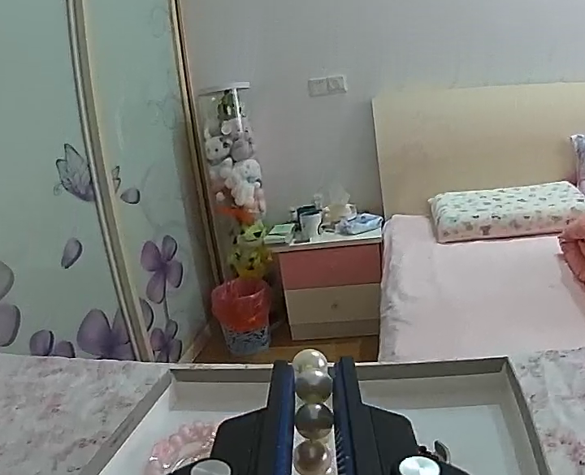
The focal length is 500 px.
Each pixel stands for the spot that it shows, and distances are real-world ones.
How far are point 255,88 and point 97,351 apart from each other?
4.663 feet

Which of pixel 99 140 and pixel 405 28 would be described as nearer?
pixel 99 140

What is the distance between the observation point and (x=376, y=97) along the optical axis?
219.7 centimetres

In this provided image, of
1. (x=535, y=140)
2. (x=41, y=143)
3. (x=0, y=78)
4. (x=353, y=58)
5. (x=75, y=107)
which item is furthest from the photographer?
(x=353, y=58)

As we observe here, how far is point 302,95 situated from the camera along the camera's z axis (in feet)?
7.555

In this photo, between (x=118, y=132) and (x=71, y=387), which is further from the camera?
(x=118, y=132)

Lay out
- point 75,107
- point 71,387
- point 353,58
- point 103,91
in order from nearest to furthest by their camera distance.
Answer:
point 71,387 < point 75,107 < point 103,91 < point 353,58

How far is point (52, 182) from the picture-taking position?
4.643 feet

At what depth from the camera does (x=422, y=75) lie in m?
2.169

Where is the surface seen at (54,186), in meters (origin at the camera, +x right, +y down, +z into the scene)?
(-0.740, -0.161, 1.429)

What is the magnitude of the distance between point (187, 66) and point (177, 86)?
0.478 ft

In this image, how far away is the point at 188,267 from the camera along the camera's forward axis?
225.3 centimetres

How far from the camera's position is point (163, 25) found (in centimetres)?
216.5

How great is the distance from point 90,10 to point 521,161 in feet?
6.202

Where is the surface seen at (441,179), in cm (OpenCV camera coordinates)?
(66.9, -26.6, 218.4)

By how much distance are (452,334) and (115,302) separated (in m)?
1.152

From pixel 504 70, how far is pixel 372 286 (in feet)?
3.837

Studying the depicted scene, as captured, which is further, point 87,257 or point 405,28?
point 405,28

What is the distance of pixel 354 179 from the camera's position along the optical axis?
2347 mm

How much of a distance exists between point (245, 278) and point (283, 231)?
288 millimetres

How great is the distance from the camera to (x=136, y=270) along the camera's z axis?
1821 mm

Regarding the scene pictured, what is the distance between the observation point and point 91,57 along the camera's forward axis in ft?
5.116

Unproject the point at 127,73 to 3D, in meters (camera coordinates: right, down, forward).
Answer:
(-0.660, -0.654, 1.856)
